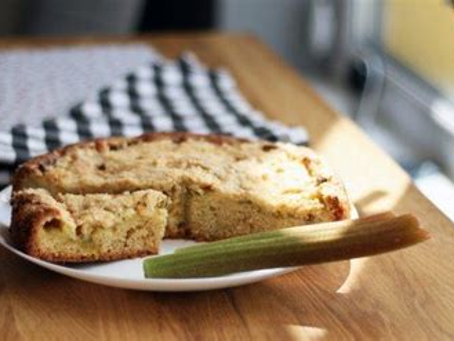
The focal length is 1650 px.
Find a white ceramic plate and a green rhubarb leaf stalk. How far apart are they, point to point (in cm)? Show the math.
White ceramic plate: pixel (117, 267), depth ≈ 112.3 cm
Green rhubarb leaf stalk: pixel (290, 247), depth ≈ 109.0 cm
Offset in the image plane ≈ 11.7 cm
Depth offset = 112.3 - 109.0 = 3.3 cm
Distance = √(offset in the image plane² + depth offset²) = √(11.7² + 3.3²) = 12.2 cm
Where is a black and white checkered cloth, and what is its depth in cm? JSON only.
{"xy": [104, 118], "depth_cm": 147.9}
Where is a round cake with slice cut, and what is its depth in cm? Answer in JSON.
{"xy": [166, 193], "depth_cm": 118.8}
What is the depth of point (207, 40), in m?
1.828
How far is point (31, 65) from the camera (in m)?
1.695
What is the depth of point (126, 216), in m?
1.136
